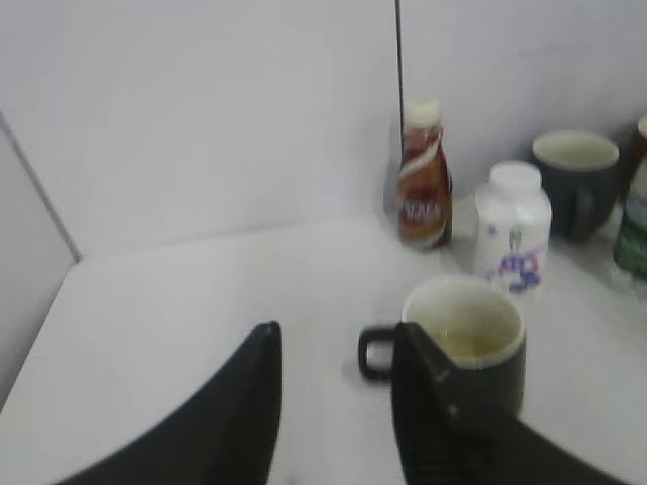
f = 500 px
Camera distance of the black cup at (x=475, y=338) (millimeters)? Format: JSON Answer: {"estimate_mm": 385}
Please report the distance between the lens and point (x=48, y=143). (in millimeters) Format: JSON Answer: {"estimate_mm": 503}
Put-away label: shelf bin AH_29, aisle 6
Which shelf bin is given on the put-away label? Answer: Bin AH_29
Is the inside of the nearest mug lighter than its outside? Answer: Yes, its inside is lighter than its outside.
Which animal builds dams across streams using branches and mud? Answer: The beaver builds dams across streams.
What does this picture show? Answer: A gripper's dark fingers reach over a white surface where mugs and bottles are standing.
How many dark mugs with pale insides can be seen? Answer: There are two dark mugs with pale insides.
